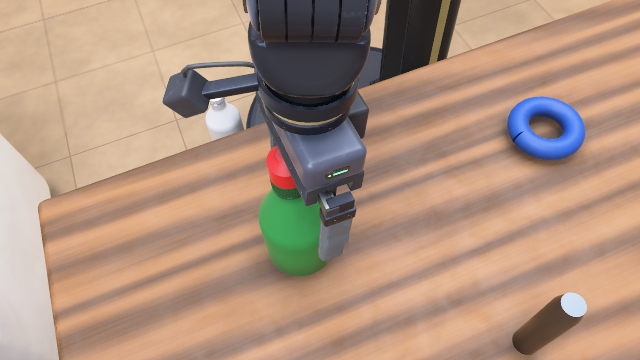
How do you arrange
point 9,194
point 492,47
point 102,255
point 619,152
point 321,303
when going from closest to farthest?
point 321,303 → point 102,255 → point 619,152 → point 492,47 → point 9,194

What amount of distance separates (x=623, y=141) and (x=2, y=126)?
184.9cm

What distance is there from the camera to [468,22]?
191.3cm

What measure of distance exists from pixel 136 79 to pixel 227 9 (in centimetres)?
46.7

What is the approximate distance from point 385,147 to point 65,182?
1320 mm

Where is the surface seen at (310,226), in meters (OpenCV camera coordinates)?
(-0.009, 0.044, 0.476)

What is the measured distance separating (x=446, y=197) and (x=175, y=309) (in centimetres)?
33.4

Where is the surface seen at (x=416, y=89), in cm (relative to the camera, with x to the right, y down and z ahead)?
(13.2, -12.4, 68.8)

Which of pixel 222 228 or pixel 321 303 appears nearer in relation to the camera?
pixel 321 303

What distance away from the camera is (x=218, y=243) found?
22.86 inches

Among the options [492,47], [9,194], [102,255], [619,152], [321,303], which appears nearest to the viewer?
[321,303]

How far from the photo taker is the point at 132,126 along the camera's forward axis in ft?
5.626

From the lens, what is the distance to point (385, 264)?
56.0 cm

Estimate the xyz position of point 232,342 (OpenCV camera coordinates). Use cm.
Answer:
(-9.1, 16.9, 52.2)

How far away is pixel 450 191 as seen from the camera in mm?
604

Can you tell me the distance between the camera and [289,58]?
0.305m

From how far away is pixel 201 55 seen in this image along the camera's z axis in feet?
6.154

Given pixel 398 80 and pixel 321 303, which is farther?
pixel 398 80

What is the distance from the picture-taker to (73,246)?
1.921 feet

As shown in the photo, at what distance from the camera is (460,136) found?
645mm

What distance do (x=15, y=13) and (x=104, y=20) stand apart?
383mm

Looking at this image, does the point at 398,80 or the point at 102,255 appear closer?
the point at 102,255

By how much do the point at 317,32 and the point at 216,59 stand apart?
65.95 inches
